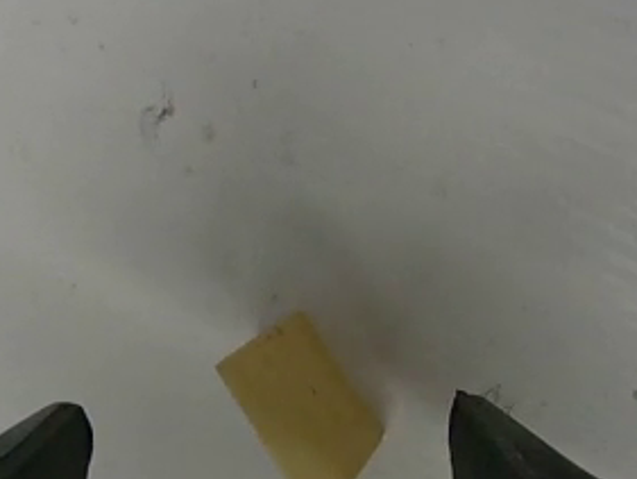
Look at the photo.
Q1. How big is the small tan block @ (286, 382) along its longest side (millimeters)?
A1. 33 mm

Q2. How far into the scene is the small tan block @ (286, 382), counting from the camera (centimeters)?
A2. 17.5 cm

